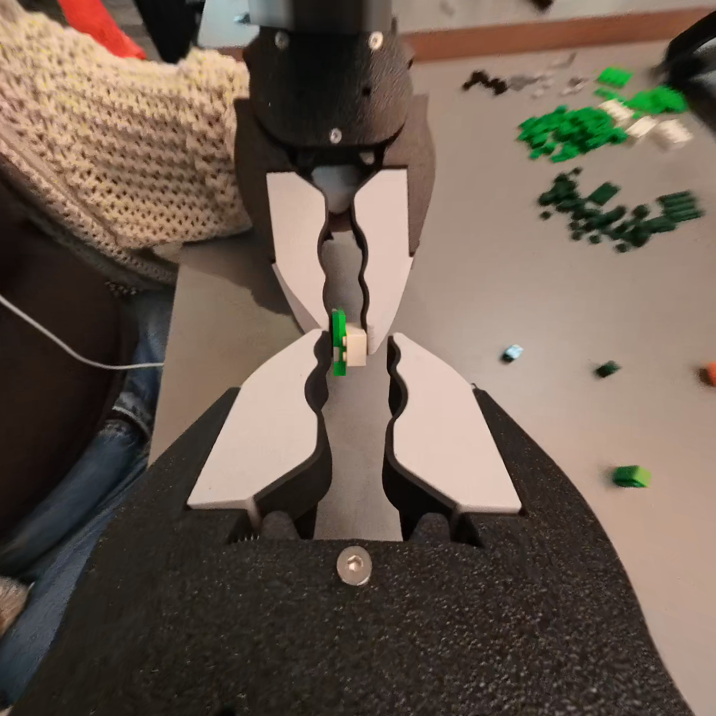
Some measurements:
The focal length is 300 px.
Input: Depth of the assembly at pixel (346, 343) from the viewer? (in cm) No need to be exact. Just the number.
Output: 15
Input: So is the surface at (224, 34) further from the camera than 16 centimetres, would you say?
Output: Yes
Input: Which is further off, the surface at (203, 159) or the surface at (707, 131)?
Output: surface at (707, 131)
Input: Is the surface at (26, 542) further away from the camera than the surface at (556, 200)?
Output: No
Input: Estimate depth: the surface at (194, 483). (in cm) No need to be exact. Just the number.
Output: 7
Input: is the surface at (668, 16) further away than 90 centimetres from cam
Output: No
